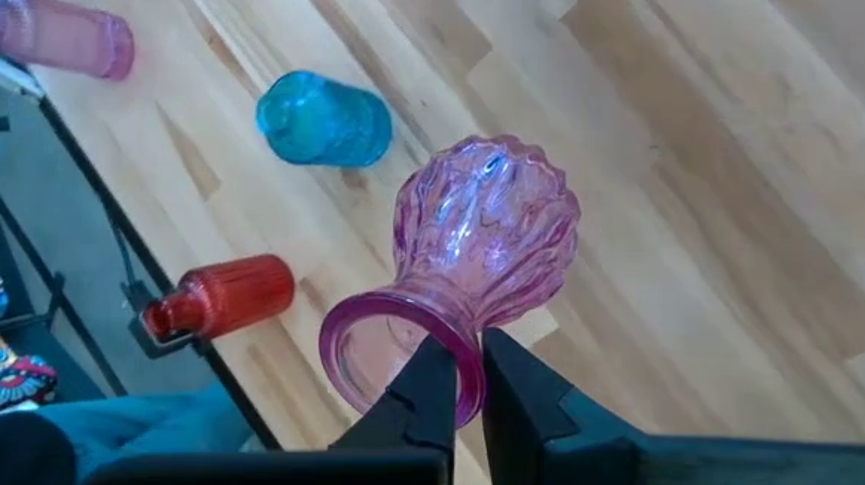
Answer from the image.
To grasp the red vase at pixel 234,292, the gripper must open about 5.6 cm.
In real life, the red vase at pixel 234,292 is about 12.8 cm long.
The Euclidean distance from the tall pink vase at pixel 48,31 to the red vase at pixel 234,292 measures 29.2 cm.
